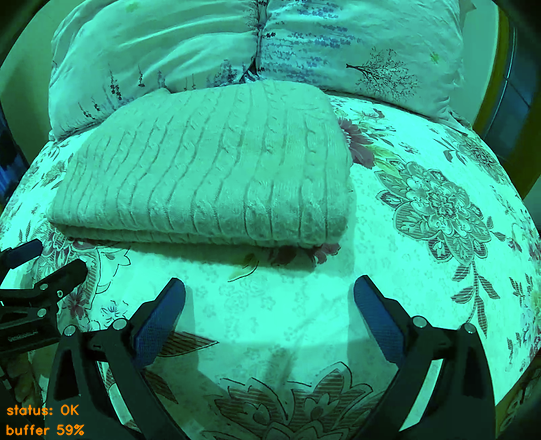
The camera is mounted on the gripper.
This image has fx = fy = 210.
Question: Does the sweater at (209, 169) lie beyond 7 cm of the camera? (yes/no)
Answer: Yes.

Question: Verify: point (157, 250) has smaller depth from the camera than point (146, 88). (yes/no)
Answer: Yes.

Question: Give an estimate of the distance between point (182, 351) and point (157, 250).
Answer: Roughly 6.8 cm.

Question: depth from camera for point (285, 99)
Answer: Roughly 15.4 cm.

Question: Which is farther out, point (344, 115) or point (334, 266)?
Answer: Point (344, 115).

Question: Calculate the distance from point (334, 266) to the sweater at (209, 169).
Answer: Roughly 9.1 cm.

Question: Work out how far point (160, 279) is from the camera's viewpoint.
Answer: Roughly 11.0 cm.

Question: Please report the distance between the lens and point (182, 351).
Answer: Roughly 8.5 cm.

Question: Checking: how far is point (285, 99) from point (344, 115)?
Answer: Roughly 13.9 cm.

